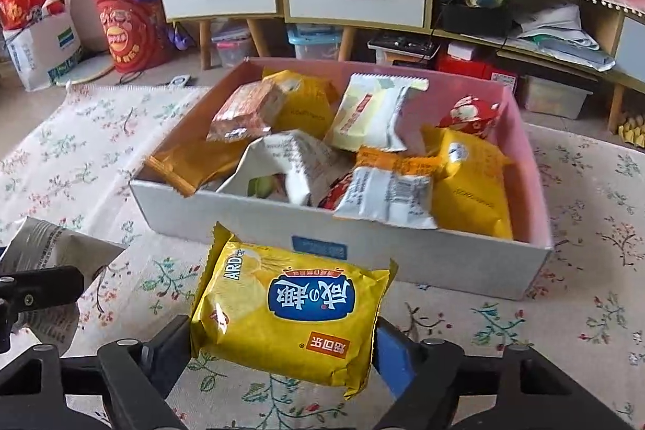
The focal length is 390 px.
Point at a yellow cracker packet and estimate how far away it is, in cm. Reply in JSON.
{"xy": [274, 310], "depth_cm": 12.5}
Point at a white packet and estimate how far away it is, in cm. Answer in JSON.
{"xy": [41, 244], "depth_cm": 16.9}
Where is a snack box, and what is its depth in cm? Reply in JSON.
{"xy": [485, 266], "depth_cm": 18.3}
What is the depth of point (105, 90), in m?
0.439
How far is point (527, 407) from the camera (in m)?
0.056
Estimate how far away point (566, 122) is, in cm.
87.7
